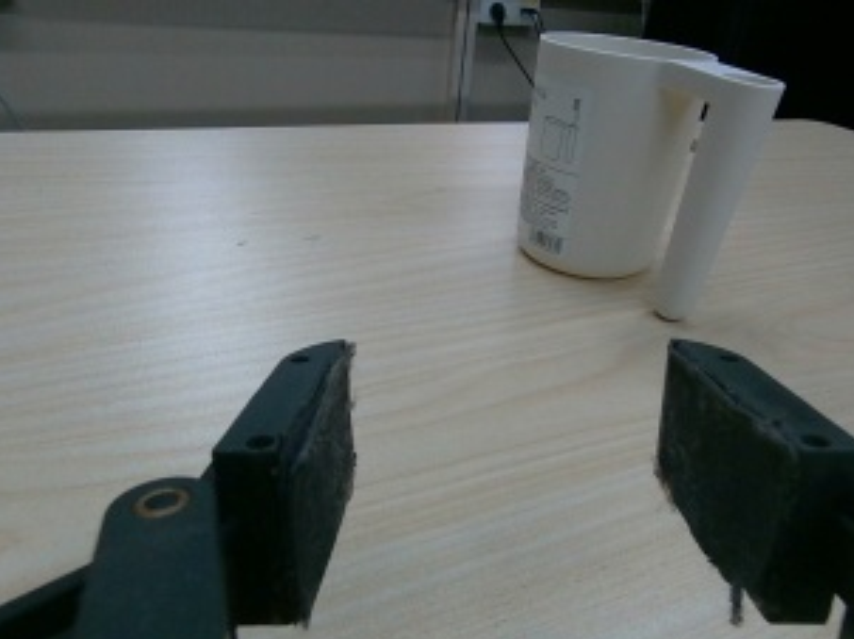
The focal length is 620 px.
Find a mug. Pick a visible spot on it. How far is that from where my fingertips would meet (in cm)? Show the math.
Where the fingertips would meet: at (513, 374), depth ≈ 11.2 cm
Mug: at (617, 156), depth ≈ 24.4 cm
Forward = object depth - fingertip depth = 24.4 - 11.2 = 13.2 cm
Right of the fingertips ≈ 5.4 cm
Down from the fingertips ≈ -7.9 cm
Distance = sqrt(forward^2 + right^2 + down^2) = sqrt(13.2^2 + 5.4^2 + (-7.9)^2) = 16.3 cm
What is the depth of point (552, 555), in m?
0.148
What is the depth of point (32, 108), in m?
1.229
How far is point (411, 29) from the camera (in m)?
1.430
